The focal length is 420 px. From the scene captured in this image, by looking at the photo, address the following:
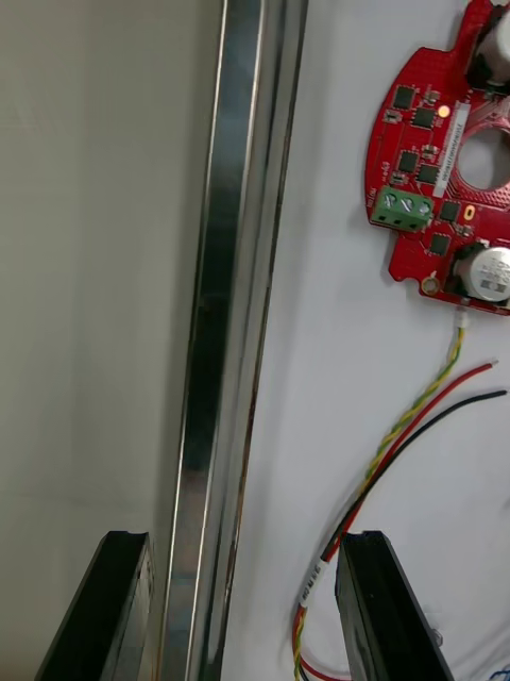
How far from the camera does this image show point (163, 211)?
5.52 inches

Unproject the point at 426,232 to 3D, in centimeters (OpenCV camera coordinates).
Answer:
(5.9, -3.5, 13.5)

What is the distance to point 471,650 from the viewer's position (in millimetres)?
183

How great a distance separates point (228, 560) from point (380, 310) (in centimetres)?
11.2

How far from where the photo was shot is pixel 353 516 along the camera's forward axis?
164mm

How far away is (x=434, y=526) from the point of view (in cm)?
16.8

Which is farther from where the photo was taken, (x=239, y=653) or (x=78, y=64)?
(x=239, y=653)

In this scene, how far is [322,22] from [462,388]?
131mm

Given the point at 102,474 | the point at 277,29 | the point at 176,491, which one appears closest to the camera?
the point at 277,29

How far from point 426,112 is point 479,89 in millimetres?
16

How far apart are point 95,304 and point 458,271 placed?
12.1cm

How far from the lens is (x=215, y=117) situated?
10.6cm

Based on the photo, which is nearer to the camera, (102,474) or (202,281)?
(202,281)

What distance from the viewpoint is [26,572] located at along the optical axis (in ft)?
0.569

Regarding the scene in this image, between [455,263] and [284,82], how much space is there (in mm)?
76

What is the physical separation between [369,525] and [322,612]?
46 millimetres

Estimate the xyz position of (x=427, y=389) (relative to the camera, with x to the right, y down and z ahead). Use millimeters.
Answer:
(67, 18, 154)

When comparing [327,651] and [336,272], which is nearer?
[336,272]

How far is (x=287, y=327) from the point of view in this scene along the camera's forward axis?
0.148 m

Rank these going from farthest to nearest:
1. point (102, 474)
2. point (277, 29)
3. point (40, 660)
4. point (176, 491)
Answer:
point (40, 660) → point (102, 474) → point (176, 491) → point (277, 29)

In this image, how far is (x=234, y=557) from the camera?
16.8 cm

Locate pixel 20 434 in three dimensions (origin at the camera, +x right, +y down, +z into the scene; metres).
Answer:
(-0.086, 0.036, 0.159)

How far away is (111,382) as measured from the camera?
0.506 ft
